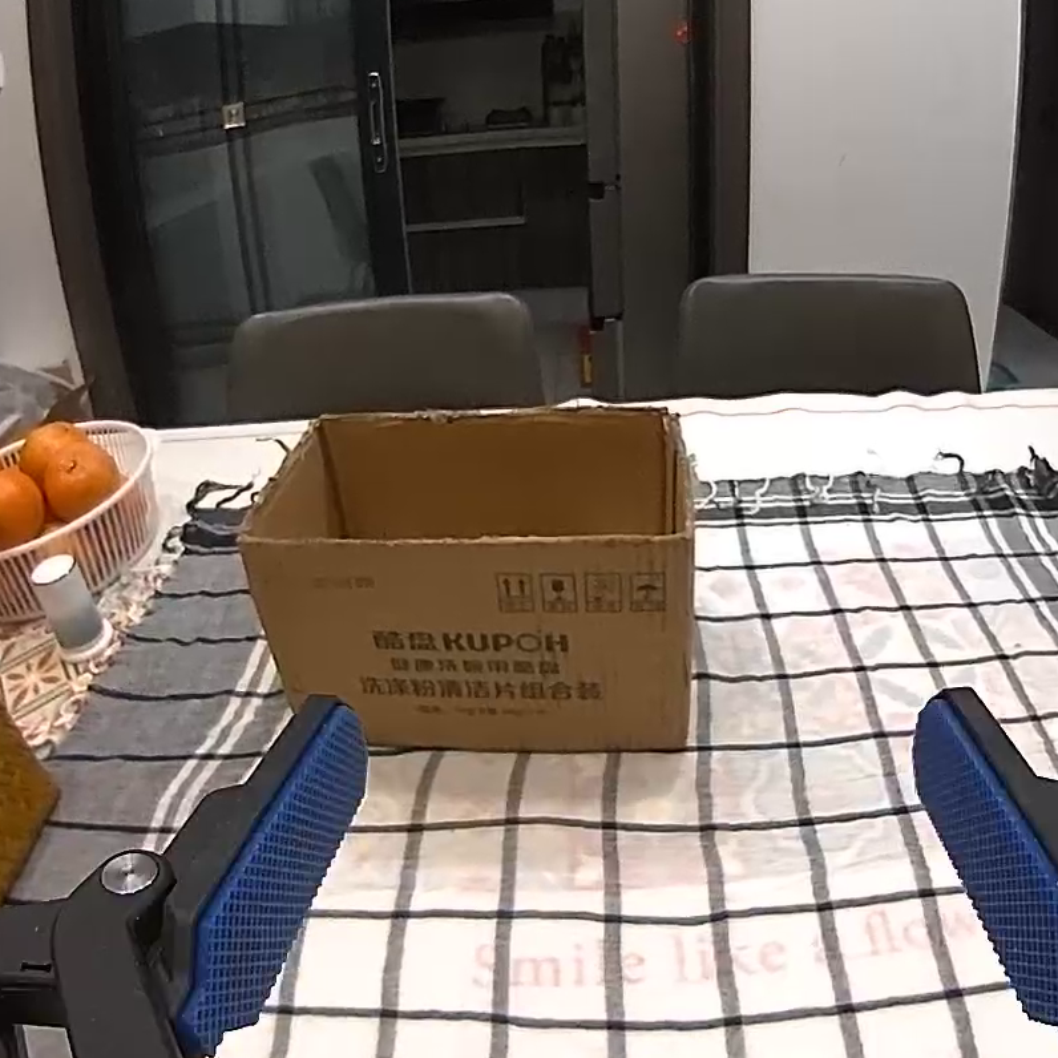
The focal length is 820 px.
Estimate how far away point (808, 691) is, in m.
0.493
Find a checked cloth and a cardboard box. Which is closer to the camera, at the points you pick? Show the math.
Checked cloth: pixel (597, 1020), depth ≈ 30.7 cm
Cardboard box: pixel (479, 576), depth ≈ 38.4 cm
Depths: 30.7 < 38.4
Answer: checked cloth
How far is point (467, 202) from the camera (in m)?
3.442
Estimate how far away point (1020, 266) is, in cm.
355.7
